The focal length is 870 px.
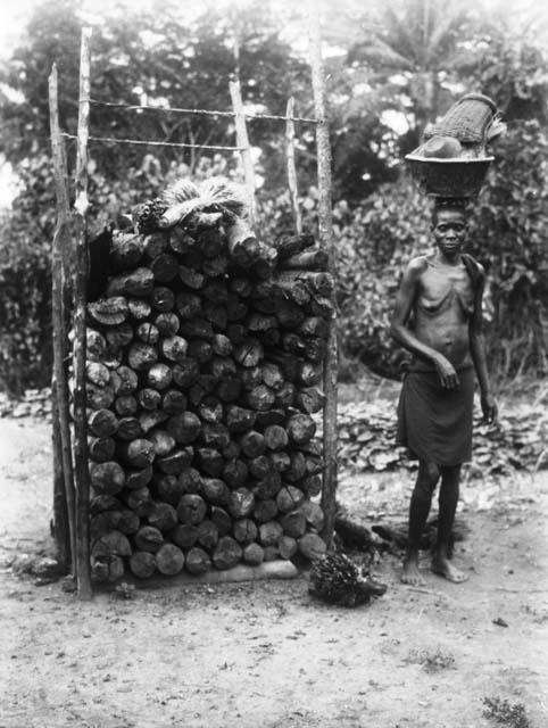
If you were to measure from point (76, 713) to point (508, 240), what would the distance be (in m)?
8.47

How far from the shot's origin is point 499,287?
35.0 feet

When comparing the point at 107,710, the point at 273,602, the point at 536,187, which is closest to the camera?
the point at 107,710

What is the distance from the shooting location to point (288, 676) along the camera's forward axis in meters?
3.85

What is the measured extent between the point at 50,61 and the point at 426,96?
217 inches

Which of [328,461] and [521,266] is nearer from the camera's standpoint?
[328,461]

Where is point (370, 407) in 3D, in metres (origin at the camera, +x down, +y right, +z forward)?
(0.45, 0.99, 8.91)

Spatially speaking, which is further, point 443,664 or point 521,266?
point 521,266

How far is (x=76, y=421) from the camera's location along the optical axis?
4.70 m

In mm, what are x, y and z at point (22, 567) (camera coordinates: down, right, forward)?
(1244, -1544, 5324)

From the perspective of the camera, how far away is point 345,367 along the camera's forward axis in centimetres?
1148

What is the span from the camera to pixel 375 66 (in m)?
13.7

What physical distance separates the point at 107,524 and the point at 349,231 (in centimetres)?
703

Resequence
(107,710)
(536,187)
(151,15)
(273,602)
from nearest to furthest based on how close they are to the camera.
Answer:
(107,710)
(273,602)
(536,187)
(151,15)

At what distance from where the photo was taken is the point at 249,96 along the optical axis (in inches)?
577

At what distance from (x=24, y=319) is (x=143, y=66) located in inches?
185

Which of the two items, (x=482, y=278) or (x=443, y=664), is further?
(x=482, y=278)

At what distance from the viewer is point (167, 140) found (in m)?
13.8

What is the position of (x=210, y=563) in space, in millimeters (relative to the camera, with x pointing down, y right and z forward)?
(1168, -370, 5086)

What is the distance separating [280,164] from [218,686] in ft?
36.7

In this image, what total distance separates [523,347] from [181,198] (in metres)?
6.84

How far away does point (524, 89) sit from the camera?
11.1 metres

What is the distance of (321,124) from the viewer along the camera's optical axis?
18.0ft
